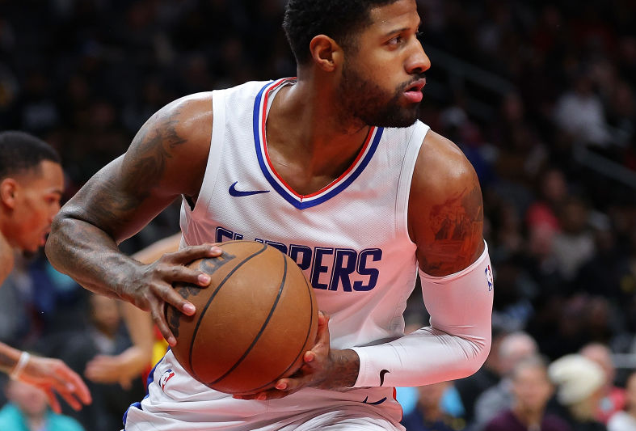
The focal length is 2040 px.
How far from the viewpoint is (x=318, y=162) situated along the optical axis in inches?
245

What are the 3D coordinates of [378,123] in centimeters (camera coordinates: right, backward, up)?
(18, -599, 27)

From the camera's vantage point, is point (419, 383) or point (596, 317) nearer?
point (419, 383)

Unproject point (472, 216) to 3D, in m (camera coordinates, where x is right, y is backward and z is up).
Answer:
(0.46, -6.08, 0.00)

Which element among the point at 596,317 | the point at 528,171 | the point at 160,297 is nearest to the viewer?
the point at 160,297

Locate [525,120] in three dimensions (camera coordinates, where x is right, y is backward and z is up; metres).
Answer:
(2.59, -25.43, 1.19)

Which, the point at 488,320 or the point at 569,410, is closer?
the point at 488,320

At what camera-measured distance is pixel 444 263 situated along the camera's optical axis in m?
6.15

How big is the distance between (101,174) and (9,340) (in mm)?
8892

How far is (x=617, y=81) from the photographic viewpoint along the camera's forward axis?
2703 cm

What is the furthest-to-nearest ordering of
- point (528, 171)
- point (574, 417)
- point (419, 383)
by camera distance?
1. point (528, 171)
2. point (574, 417)
3. point (419, 383)

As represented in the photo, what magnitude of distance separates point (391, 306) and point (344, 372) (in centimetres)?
61

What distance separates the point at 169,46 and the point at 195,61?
4.35ft

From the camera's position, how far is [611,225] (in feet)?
77.3

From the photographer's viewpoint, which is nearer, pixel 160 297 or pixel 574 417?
pixel 160 297

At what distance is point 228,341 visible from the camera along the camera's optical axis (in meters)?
5.31

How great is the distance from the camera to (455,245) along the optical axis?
6085 millimetres

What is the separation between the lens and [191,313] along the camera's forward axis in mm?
5240

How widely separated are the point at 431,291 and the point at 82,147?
12.8 m

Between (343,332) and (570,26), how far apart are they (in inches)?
899

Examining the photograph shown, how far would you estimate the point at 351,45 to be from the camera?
5932 millimetres

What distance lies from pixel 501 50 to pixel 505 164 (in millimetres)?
3782

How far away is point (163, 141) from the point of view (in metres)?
6.05
